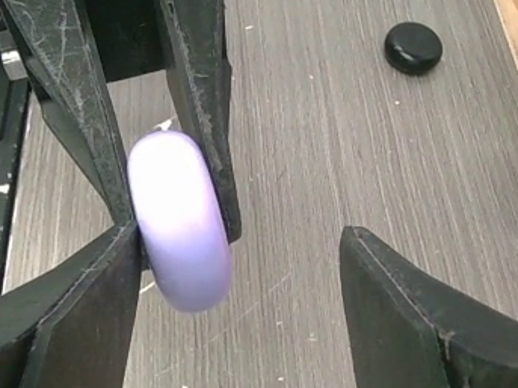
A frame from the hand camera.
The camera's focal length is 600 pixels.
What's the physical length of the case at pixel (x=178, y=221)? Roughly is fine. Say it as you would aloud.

Five centimetres.

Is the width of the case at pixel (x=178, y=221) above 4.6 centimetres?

No.

